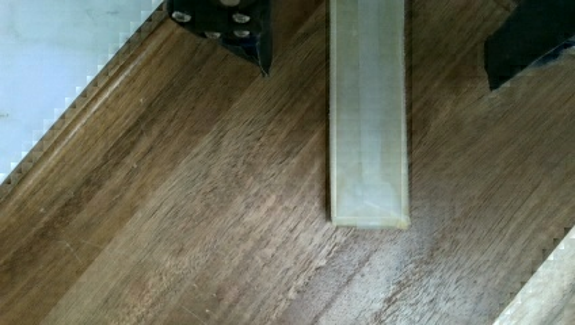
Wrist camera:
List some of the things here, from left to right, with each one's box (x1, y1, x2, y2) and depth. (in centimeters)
1. wooden board: [0, 0, 575, 325], 21.0 cm
2. wooden board: [330, 0, 410, 229], 19.4 cm

